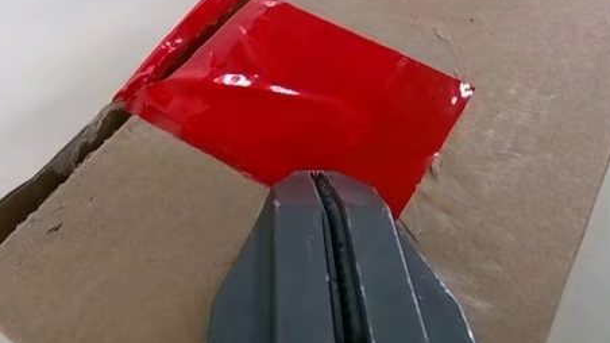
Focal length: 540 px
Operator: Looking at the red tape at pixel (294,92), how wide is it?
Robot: 6 centimetres
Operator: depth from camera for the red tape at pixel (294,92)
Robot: 12 centimetres
